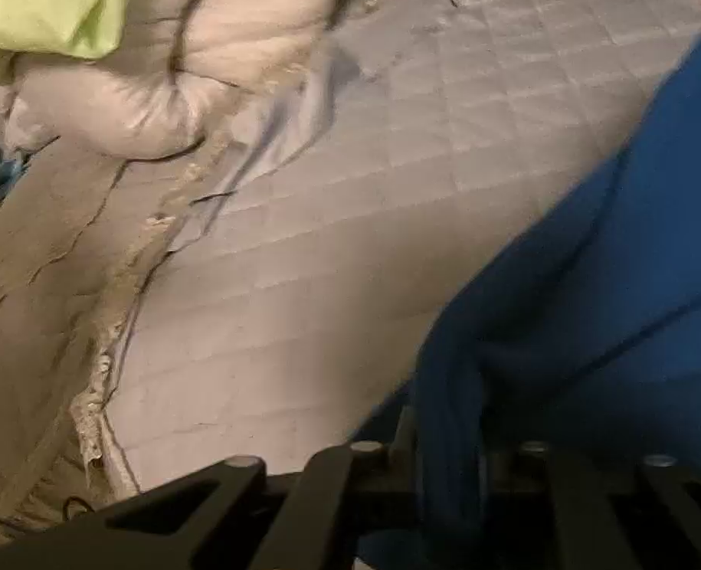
The range from the camera to pixel (x=49, y=63) is 17.8 inches.
The distance of pixel (x=49, y=63) from pixel (x=656, y=375) is about 21.1 inches.
Relative to the camera, pixel (x=551, y=136) sits at a depth of 12.1 inches.
From the viewpoint of this photo, pixel (x=579, y=57) is 13.7 inches away.
